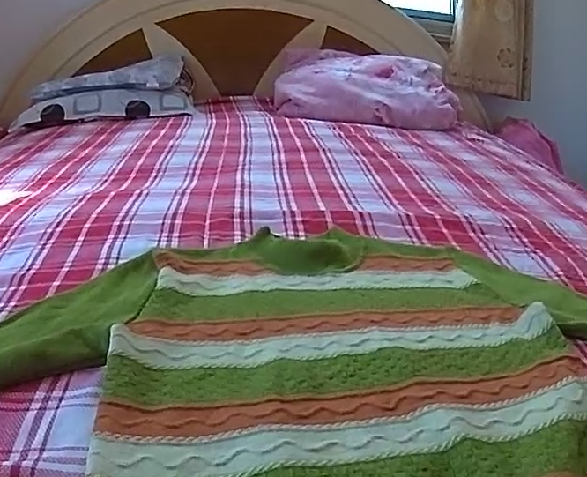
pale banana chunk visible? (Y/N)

N

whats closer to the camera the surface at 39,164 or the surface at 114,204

the surface at 114,204

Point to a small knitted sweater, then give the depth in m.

333,444, 0.326 m

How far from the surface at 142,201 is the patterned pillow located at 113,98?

0.985 m

